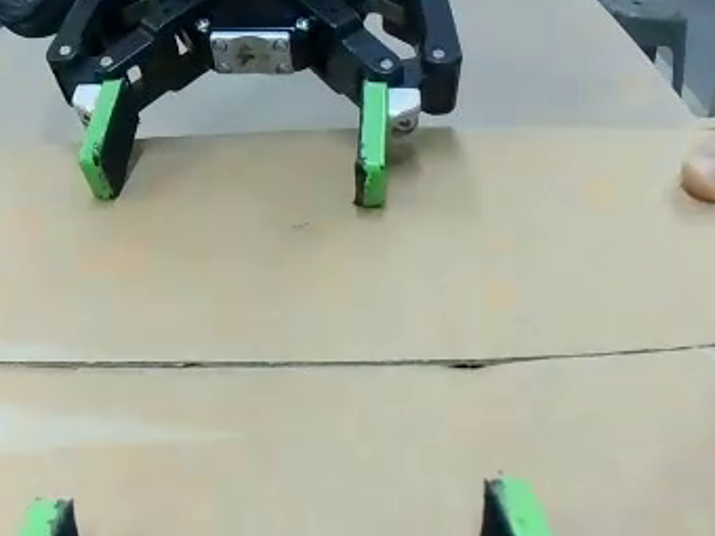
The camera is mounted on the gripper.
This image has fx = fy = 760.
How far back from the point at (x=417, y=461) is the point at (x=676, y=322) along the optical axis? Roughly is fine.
4 centimeters.
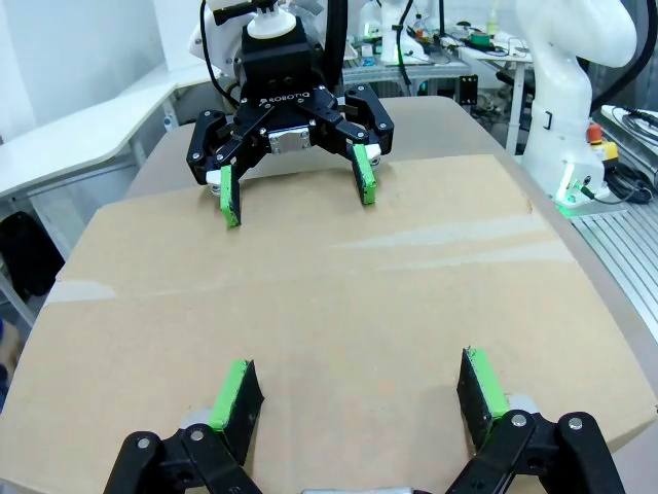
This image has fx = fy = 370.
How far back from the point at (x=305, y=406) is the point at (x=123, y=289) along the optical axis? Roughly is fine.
6 centimeters.
